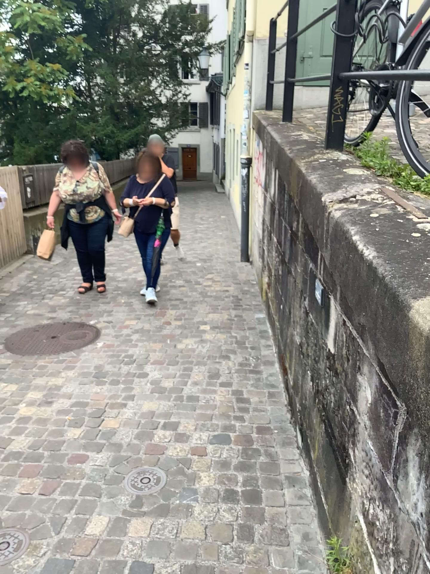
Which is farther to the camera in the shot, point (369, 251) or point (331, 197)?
point (331, 197)

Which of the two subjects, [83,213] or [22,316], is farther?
[83,213]

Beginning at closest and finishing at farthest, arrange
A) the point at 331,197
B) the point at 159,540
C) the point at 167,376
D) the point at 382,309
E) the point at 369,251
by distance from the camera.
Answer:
the point at 382,309 < the point at 369,251 < the point at 331,197 < the point at 159,540 < the point at 167,376

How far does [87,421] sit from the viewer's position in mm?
2605

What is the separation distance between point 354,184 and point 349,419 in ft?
2.28

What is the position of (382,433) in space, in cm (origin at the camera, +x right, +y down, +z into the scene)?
(39, 35, 112)

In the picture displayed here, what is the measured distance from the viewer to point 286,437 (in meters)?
2.42

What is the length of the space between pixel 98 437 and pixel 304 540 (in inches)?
46.0

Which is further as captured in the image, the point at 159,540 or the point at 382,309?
the point at 159,540

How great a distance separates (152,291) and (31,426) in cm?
218

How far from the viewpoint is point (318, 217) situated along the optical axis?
1.40 metres

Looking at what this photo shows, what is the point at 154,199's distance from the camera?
457 cm

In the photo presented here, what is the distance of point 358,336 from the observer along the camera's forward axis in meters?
1.25

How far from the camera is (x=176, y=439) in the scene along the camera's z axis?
7.97 feet

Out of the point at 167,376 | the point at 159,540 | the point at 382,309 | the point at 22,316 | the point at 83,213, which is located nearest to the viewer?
the point at 382,309

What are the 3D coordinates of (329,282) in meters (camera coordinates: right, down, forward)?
(0.31, 0.00, 1.27)

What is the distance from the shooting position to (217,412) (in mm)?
2680

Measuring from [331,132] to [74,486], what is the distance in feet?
6.30

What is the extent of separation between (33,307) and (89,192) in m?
1.24

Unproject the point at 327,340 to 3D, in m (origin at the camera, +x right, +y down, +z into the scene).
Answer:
(0.38, 0.20, 1.61)

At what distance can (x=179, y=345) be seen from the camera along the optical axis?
3645mm

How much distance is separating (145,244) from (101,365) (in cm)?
161

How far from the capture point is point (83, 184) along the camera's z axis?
4.71 metres
